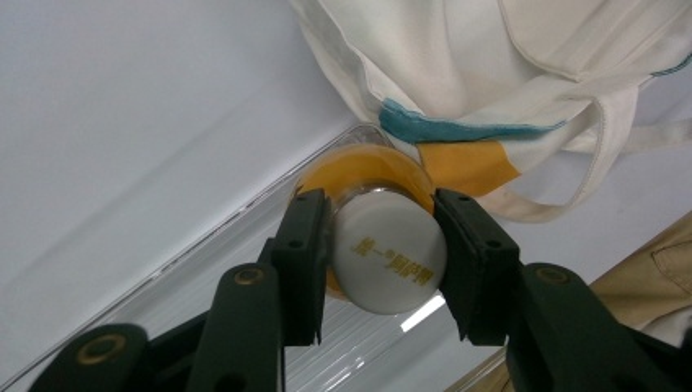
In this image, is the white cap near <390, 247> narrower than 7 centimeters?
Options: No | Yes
Yes
